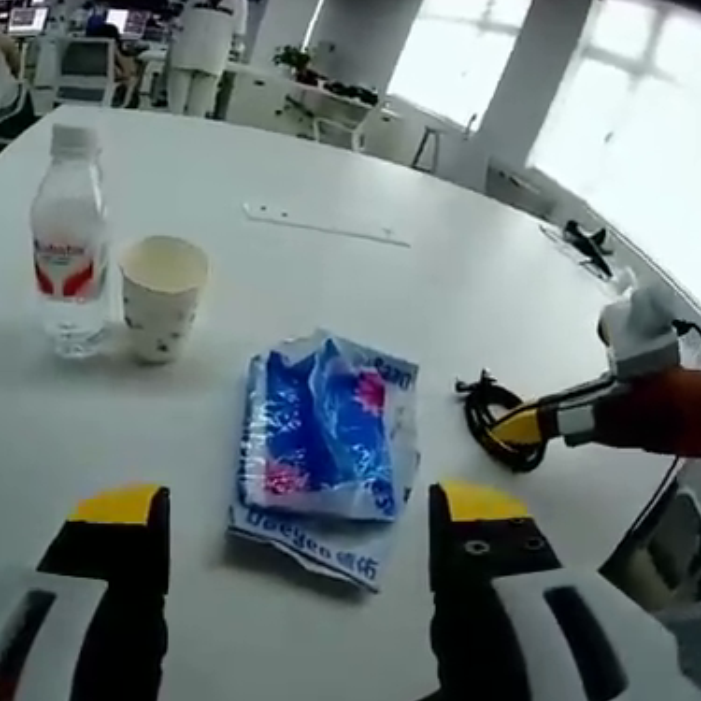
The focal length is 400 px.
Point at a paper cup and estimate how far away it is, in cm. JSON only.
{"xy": [165, 271], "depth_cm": 28.5}
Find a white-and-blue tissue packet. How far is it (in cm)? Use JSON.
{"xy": [328, 458], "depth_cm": 23.4}
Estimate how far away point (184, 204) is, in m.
0.52
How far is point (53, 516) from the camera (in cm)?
17.7
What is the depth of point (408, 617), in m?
0.19
